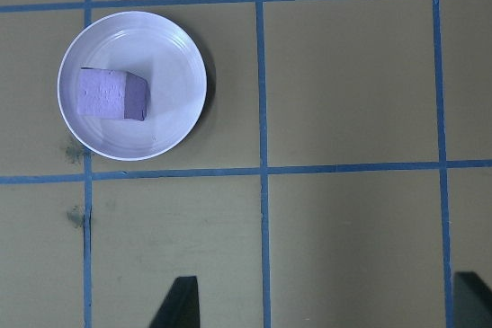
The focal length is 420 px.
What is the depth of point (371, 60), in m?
0.569
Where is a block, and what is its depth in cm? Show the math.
Pixel: (110, 93)
Endpoints: (79, 91), (148, 98)
Span in the image = √((148 - 79)² + (98 - 91)²) = 69 px
Physical span ≈ 8.4 cm
Depth = focal length × physical span / span in the image = 420 × 8.4 / 69 = 51.1 cm
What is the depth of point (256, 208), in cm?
56.0
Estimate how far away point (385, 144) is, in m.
0.561
